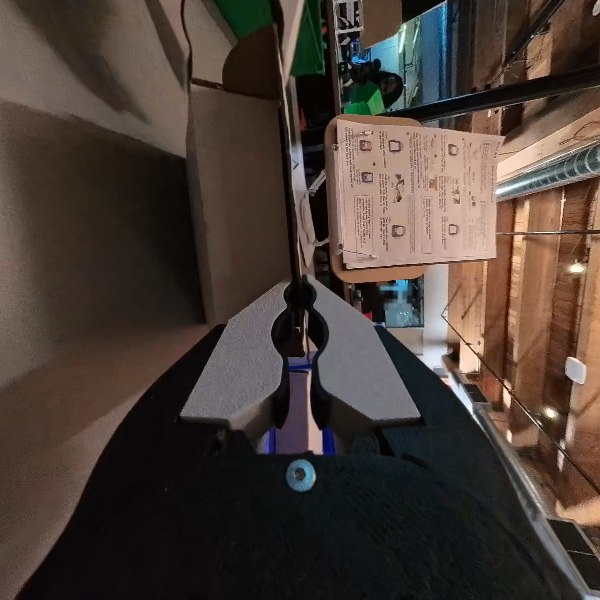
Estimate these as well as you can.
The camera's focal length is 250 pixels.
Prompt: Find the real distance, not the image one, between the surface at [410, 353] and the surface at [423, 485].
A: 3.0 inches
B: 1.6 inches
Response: B

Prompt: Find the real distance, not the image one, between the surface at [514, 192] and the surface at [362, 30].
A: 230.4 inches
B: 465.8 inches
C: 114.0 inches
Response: C

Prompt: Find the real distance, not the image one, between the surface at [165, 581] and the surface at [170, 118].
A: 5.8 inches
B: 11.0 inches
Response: B

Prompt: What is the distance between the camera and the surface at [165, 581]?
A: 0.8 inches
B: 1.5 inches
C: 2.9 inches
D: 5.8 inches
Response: B

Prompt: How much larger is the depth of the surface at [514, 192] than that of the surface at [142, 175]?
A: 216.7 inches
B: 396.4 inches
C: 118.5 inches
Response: C

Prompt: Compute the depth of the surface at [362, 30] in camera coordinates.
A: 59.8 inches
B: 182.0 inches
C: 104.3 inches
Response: A

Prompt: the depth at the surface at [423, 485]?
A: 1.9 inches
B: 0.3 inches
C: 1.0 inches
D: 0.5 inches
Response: A

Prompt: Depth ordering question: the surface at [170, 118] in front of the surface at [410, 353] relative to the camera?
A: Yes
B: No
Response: B

